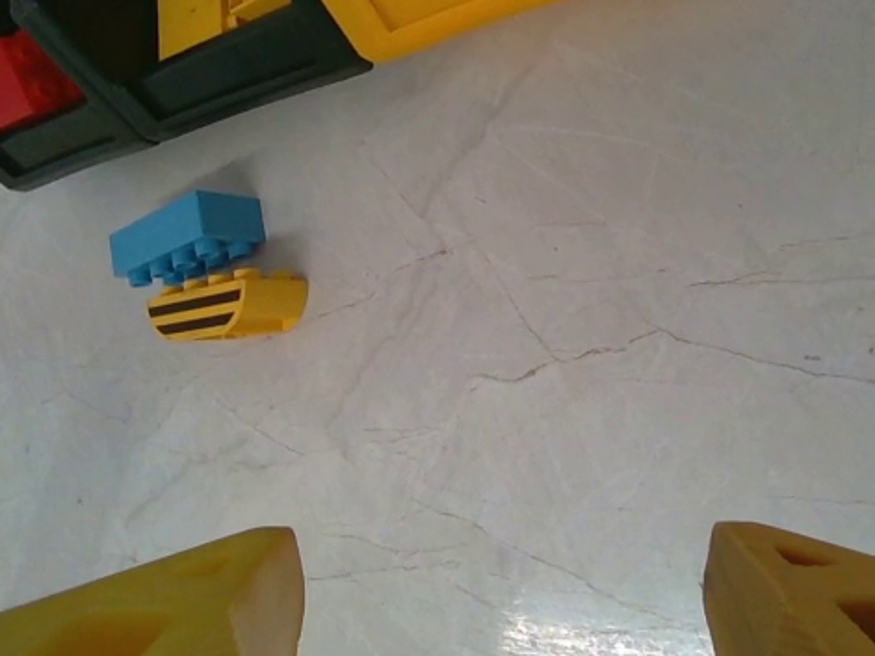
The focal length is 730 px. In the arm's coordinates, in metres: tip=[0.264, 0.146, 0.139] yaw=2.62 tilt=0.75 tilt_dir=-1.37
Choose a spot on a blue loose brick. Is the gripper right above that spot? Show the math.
Blue loose brick: at (188, 236)
Where the gripper would land: (742, 443)
Offset right in the picture: about -0.202 m
Offset up in the picture: about 0.073 m
Picture right, in the arm's axes = (cos(yaw), sin(yaw)) = (cos(2.62), sin(2.62)) = (-0.867, 0.498)
Picture up, in the arm's axes = (-sin(yaw), cos(yaw)) = (-0.498, -0.867)
Move = offset right * picture right + offset up * picture up = -0.202 * (-0.867, 0.498) + 0.073 * (-0.498, -0.867) = (0.139, -0.164) m
New position = tip + move = (0.264, 0.146) + (0.139, -0.164) = (0.403, -0.018) m
Length of the move = sqrt(0.139^2 + (-0.164)^2) = 0.215 m
Lined up (within 0.02 m)? 0.215 >= 0.02, so no
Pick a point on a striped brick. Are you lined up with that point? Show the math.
Striped brick: at (223, 305)
Where the gripper would land: (742, 443)
Offset right in the picture: about -0.181 m
Offset up in the picture: about 0.045 m
Picture right, in the arm's axes = (cos(yaw), sin(yaw)) = (cos(2.62), sin(2.62)) = (-0.867, 0.498)
Picture up, in the arm's axes = (-sin(yaw), cos(yaw)) = (-0.498, -0.867)
Move = offset right * picture right + offset up * picture up = -0.181 * (-0.867, 0.498) + 0.045 * (-0.498, -0.867) = (0.135, -0.129) m
New position = tip + move = (0.264, 0.146) + (0.135, -0.129) = (0.399, 0.017) m
Length of the move = sqrt(0.135^2 + (-0.129)^2) = 0.187 m
Lined up (within 0.02 m)? 0.187 >= 0.02, so no
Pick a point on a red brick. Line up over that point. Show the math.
Red brick: at (13, 82)
Where the gripper would land: (742, 443)
Offset right in the picture: about -0.277 m
Offset up in the picture: about 0.142 m
Picture right, in the arm's axes = (cos(yaw), sin(yaw)) = (cos(2.62), sin(2.62)) = (-0.867, 0.498)
Picture up, in the arm's axes = (-sin(yaw), cos(yaw)) = (-0.498, -0.867)
Move = offset right * picture right + offset up * picture up = -0.277 * (-0.867, 0.498) + 0.142 * (-0.498, -0.867) = (0.169, -0.261) m
New position = tip + move = (0.264, 0.146) + (0.169, -0.261) = (0.433, -0.115) m
Length of the move = sqrt(0.169^2 + (-0.261)^2) = 0.311 m
Already lined up (within 0.02 m)? 0.311 >= 0.02, so no
